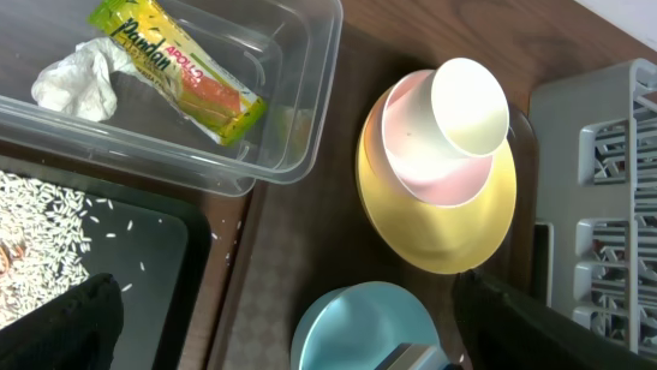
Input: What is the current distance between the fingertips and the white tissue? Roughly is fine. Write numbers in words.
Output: twenty-two centimetres
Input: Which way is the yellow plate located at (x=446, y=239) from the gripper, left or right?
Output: right
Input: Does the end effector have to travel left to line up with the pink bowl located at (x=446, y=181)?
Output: no
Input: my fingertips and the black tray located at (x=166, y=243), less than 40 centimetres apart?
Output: yes
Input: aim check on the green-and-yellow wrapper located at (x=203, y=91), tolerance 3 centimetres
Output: no
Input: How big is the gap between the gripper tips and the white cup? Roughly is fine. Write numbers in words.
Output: twenty-four centimetres
